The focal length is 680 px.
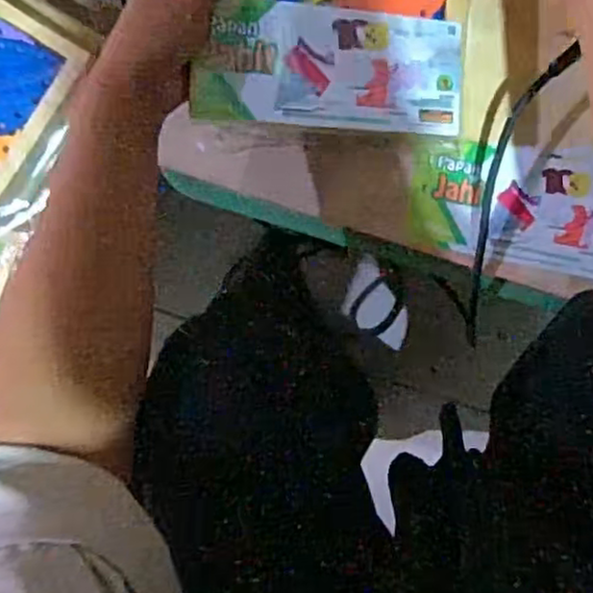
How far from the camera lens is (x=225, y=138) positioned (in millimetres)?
524

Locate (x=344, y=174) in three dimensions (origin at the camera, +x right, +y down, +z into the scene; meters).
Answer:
(0.041, -0.099, 0.530)

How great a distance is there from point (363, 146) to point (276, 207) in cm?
8.4

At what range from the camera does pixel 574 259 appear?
0.51 m

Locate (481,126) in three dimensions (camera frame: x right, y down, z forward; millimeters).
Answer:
(148, -136, 510)

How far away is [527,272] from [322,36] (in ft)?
0.78

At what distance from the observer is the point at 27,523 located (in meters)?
0.30

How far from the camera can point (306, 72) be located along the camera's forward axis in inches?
17.35

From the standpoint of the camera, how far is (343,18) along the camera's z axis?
438 mm

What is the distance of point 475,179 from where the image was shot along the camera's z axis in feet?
1.68

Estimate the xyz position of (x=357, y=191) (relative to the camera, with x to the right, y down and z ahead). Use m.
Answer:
(0.051, -0.086, 0.531)

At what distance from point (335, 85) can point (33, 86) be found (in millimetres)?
235

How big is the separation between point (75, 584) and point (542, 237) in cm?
38.4

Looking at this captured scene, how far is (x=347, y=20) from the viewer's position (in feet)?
1.44

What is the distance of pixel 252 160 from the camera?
0.53m

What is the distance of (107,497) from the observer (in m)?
0.34
